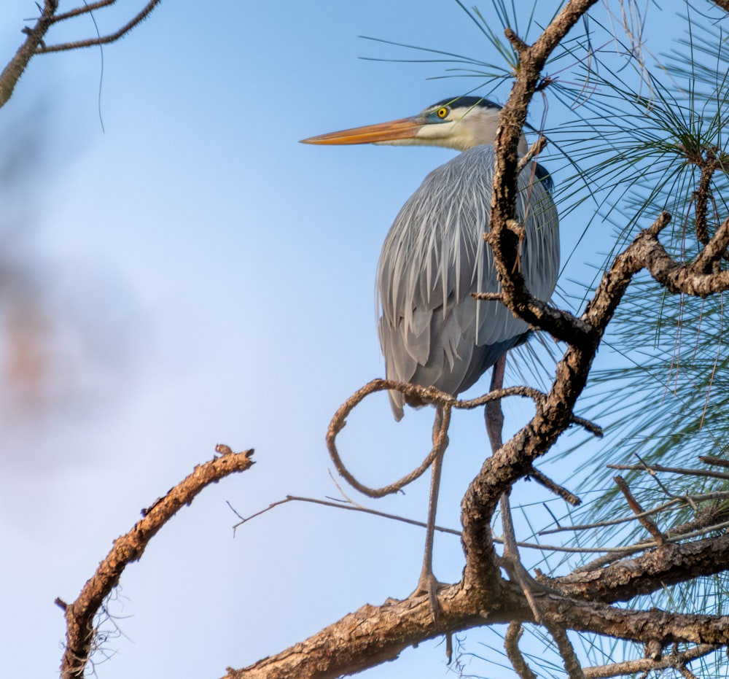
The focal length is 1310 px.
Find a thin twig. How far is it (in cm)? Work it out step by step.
Location: (640, 511)
Edge pixels: (614, 476), (663, 545)
Size in pixels = sqrt((663 - 614)^2 + (545 - 476)^2) = 85 px
Real size ≈ 11.0 cm
Depth = focal length * real size / size in pixels = 1310 * 11.0 / 85 = 169.5 cm
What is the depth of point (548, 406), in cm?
152.4
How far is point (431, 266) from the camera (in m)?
2.39
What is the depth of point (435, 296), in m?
2.34
